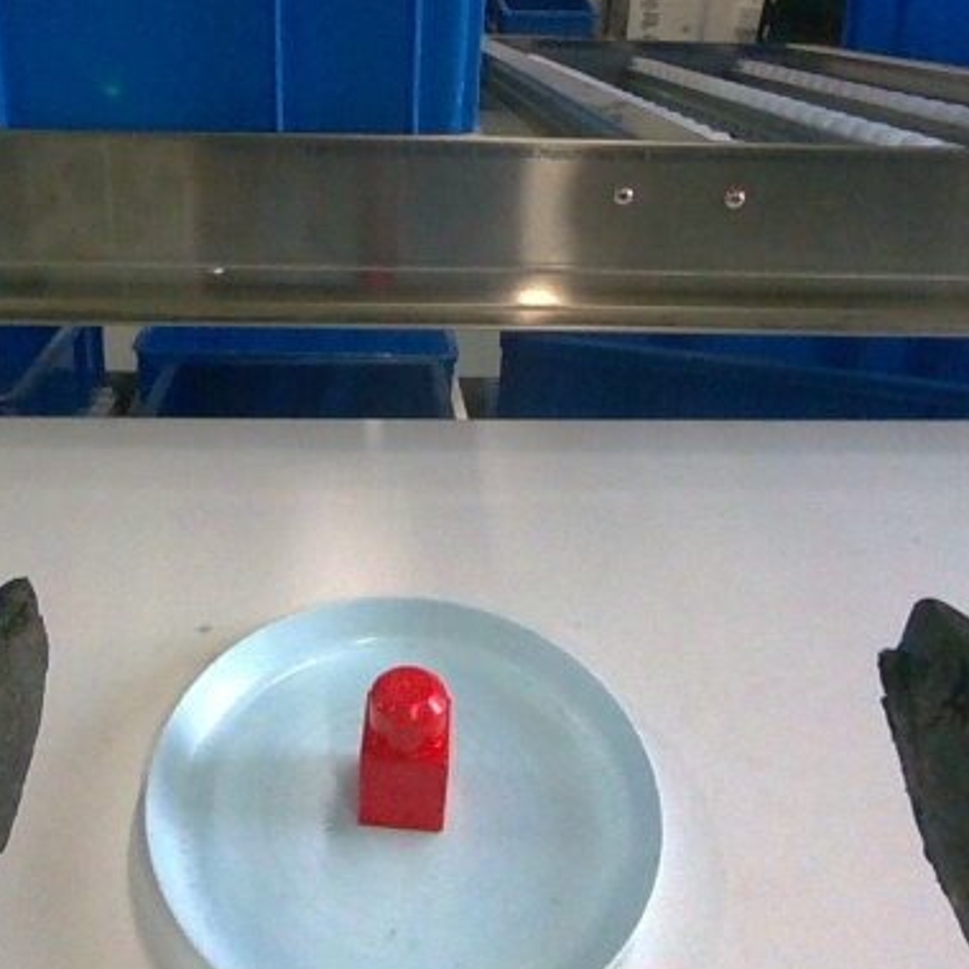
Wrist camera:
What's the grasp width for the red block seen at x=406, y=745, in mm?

30 mm

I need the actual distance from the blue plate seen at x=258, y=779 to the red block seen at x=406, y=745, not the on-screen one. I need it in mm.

I get 68 mm.

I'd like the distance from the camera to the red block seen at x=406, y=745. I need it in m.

It's about 0.342 m away.

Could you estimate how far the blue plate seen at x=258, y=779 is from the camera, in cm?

The camera is 37.5 cm from the blue plate seen at x=258, y=779.

